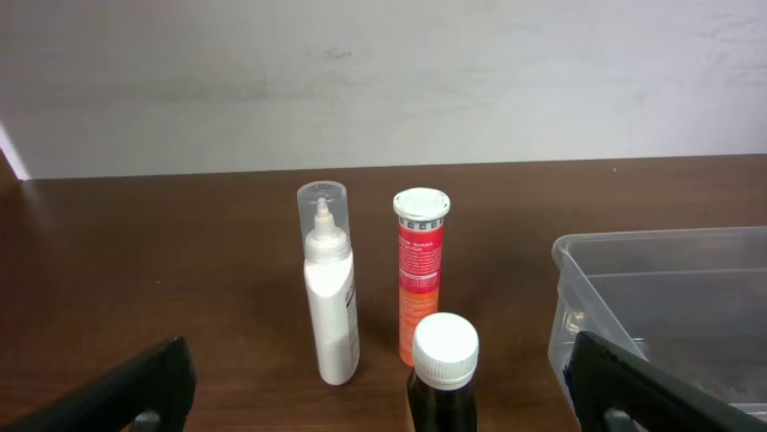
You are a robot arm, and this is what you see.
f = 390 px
In this image, is the white bottle at 328,264 narrower than 1 cm? Reply YES or NO.
NO
How far is the white bottle at 328,264 to the dark bottle at 446,341? Use cm. Leave out the unit.
9.6
Distance of the dark bottle at 446,341 from the lens? Use cm. Leave out the unit.
17.5
